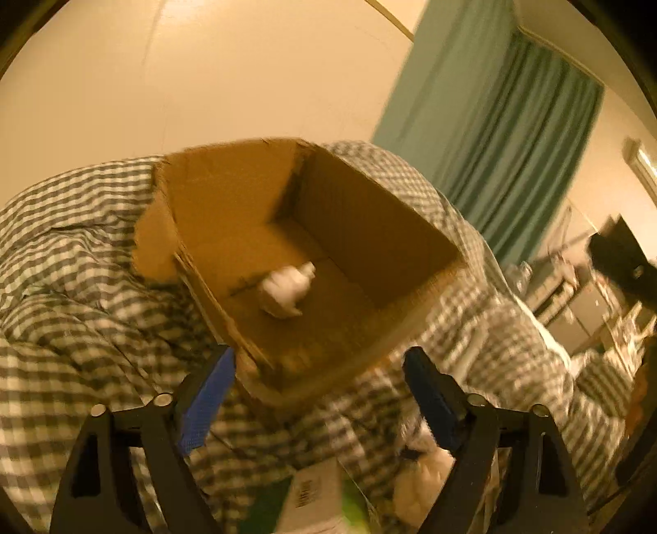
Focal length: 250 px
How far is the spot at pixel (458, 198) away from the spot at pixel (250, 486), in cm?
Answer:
I get 241.3 cm.
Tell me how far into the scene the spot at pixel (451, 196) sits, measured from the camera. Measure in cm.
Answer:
197.1 cm from the camera.
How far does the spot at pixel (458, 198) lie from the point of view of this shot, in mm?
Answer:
About 1958 mm from the camera.
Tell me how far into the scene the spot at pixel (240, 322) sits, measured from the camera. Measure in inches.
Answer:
Somewhere near 11.4 in.
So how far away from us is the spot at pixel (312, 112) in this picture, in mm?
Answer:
I'd estimate 524 mm.
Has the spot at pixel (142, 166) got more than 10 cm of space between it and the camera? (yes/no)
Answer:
Yes
